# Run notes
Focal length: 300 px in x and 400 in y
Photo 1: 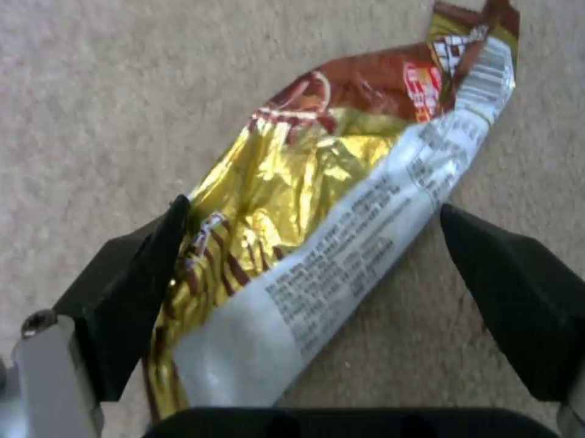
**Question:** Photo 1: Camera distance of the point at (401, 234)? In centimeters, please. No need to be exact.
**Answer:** 12 cm

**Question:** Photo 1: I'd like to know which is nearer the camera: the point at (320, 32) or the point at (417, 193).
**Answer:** the point at (417, 193)

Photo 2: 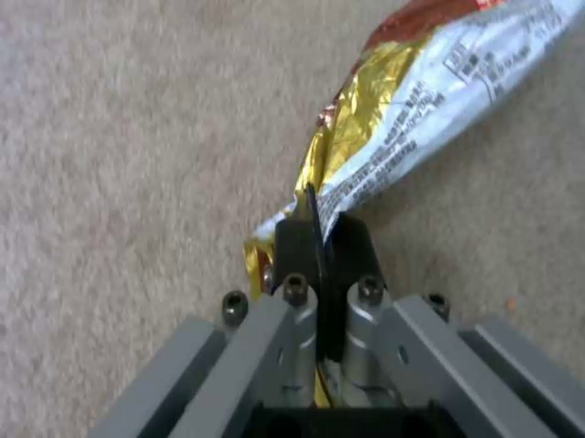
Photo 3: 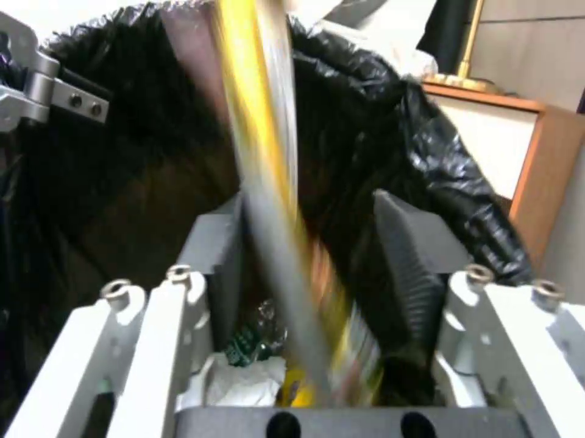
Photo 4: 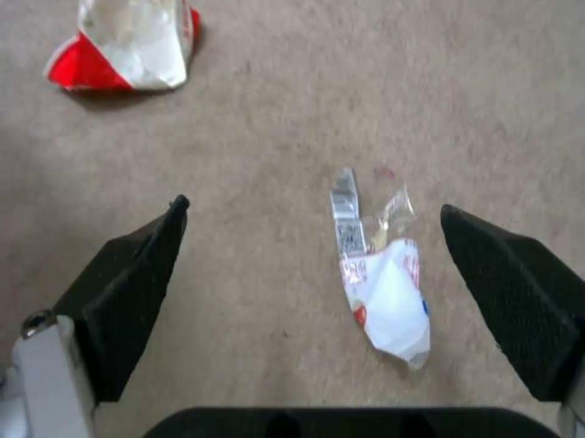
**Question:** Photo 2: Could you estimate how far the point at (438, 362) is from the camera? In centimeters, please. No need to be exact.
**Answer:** 7 cm

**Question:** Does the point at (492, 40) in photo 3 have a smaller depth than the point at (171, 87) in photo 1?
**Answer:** no

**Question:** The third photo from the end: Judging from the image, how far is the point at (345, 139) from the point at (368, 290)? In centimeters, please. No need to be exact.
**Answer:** 5 cm

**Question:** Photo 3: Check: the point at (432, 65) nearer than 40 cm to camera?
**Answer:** no

